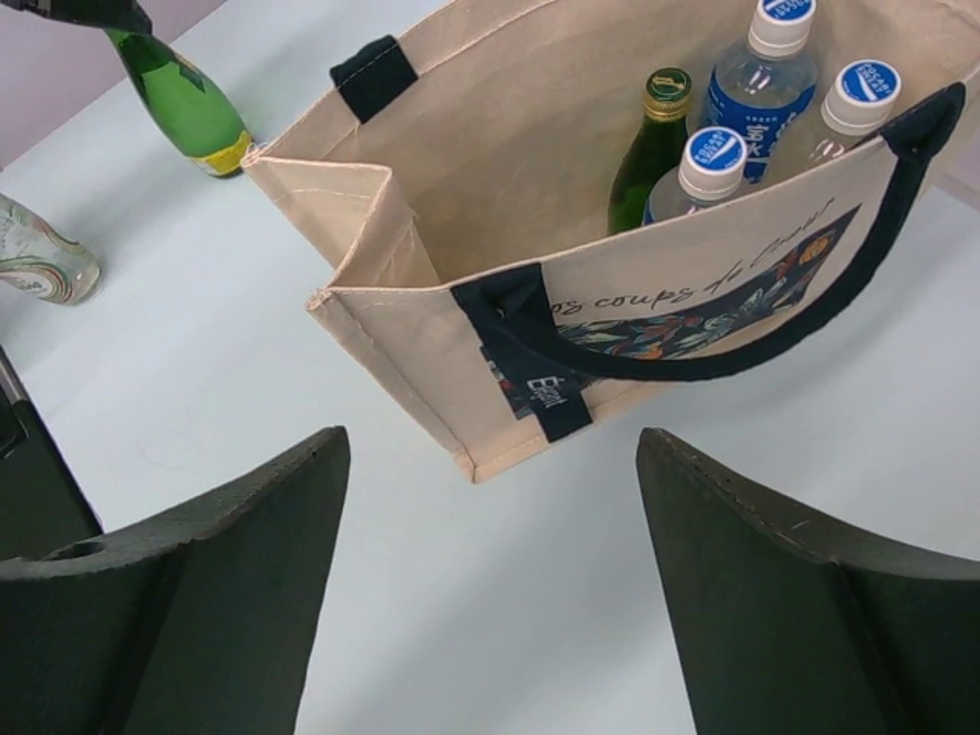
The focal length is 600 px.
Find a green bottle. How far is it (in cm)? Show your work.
Position in the image: (192, 111)
Opposite edges: (152, 116), (204, 75)
Span in pixels = √((204 − 152)² + (116 − 75)²) = 66 px
True span ≈ 6.1 cm
Distance = focal length × true span ÷ span in pixels = 600 × 6.1 ÷ 66 = 55.5 cm
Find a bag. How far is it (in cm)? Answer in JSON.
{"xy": [447, 176], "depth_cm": 37.6}
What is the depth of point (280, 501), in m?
0.105
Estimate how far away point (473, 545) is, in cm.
44.3
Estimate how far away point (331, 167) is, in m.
0.268
